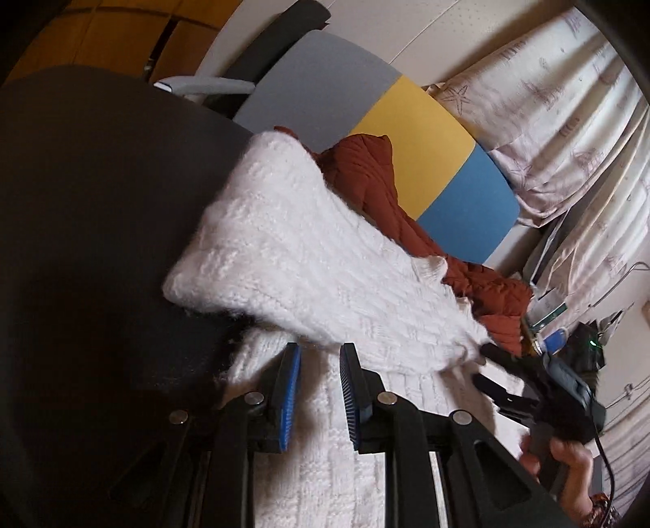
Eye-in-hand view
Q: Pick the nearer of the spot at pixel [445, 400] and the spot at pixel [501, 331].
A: the spot at pixel [445, 400]
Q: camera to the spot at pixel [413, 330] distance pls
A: roughly 7.2 inches
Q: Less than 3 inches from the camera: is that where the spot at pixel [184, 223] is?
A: no
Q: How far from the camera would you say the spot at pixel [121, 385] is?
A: roughly 2.8 inches
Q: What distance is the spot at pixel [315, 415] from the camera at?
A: roughly 4.0 inches
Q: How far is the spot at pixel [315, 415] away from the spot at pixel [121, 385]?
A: roughly 3.5 inches
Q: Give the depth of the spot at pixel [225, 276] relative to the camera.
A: roughly 3.5 inches
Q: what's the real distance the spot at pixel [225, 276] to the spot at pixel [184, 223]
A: roughly 3.2 inches
